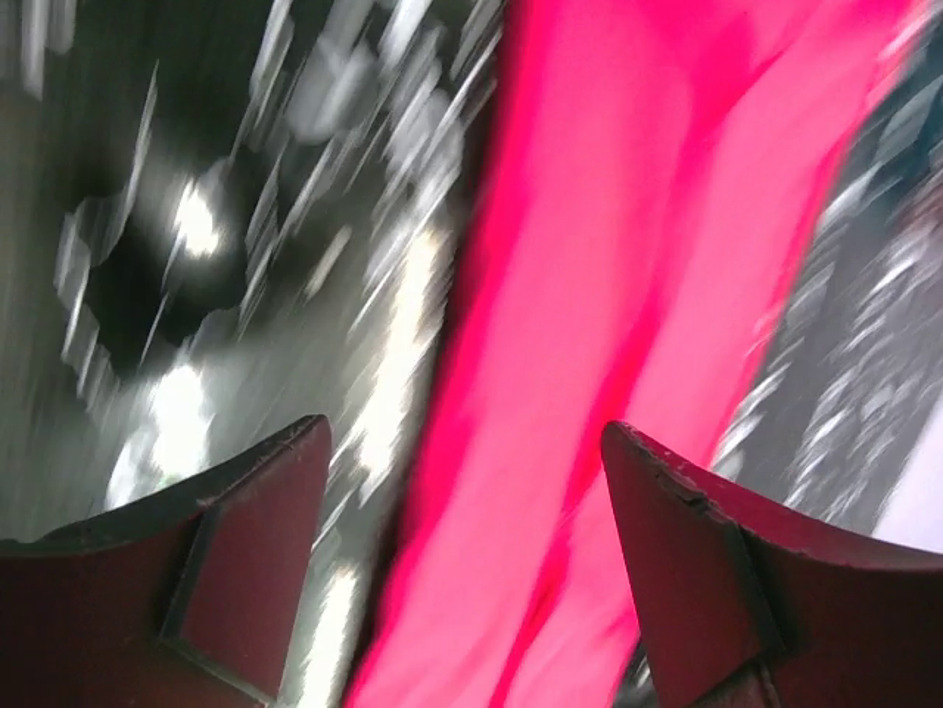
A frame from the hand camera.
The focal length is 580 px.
Q: Forward distance along the gripper's pointing direction, fingertips to the red cloth near (672, 133)?
(A) 9.5 cm (B) 13.4 cm
A: B
Q: In this wrist-cam shot, is the red cloth near (672, 133) on the left or the right side of the fingers?
(A) left (B) right
A: B
